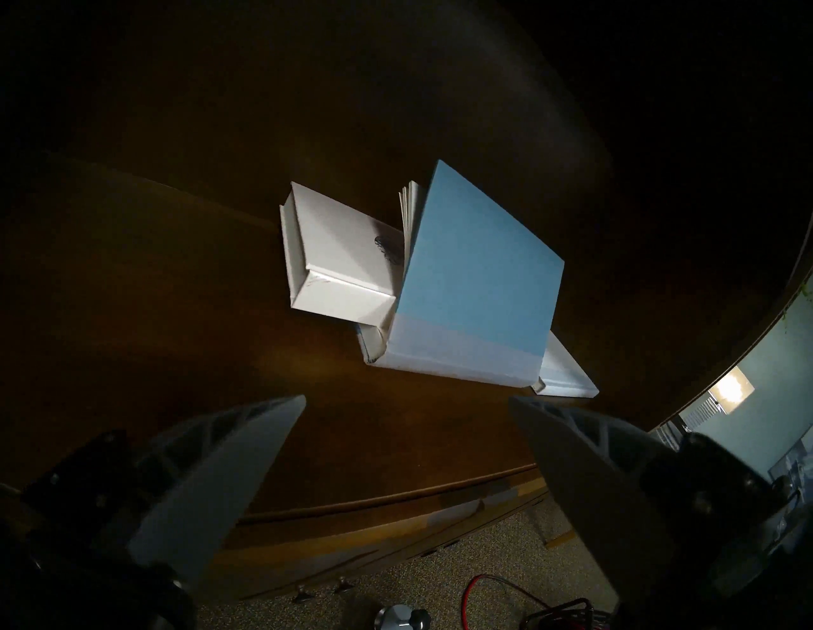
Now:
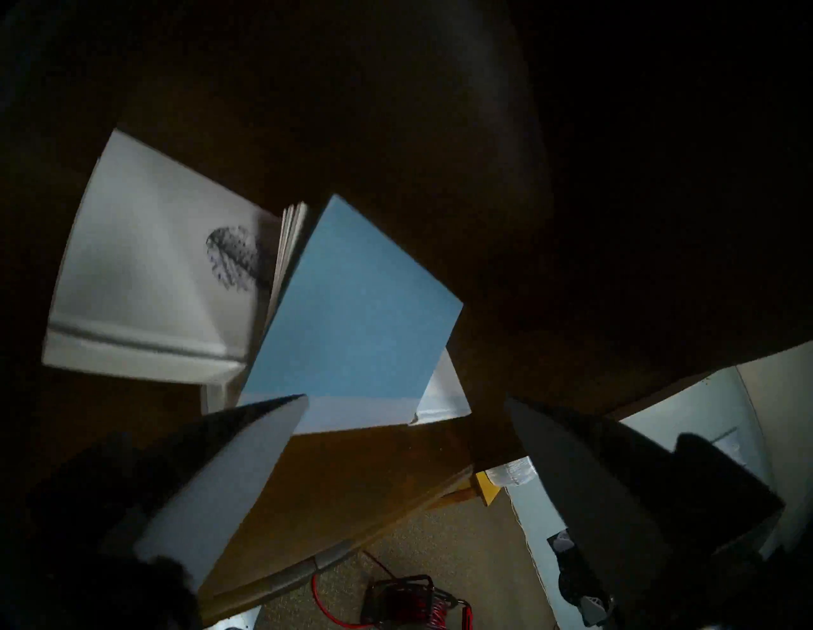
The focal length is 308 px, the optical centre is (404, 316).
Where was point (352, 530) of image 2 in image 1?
[508, 466]
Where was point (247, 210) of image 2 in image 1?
[365, 218]
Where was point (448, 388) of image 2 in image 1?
[567, 365]
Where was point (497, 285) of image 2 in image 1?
[588, 258]
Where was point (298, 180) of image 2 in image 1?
[397, 189]
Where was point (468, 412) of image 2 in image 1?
[595, 392]
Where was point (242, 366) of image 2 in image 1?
[392, 299]
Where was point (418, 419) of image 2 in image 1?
[545, 387]
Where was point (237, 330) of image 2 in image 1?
[384, 278]
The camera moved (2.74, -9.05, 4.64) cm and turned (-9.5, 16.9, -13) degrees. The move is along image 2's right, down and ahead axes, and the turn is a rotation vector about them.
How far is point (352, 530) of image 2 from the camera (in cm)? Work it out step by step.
Match in image 1: (508, 466)
Lens distortion: too large to triangulate
Estimated depth ≈ 25.2 cm
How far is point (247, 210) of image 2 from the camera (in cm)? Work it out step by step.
Match in image 1: (365, 218)
Lens distortion: too large to triangulate
Estimated depth ≈ 24.8 cm
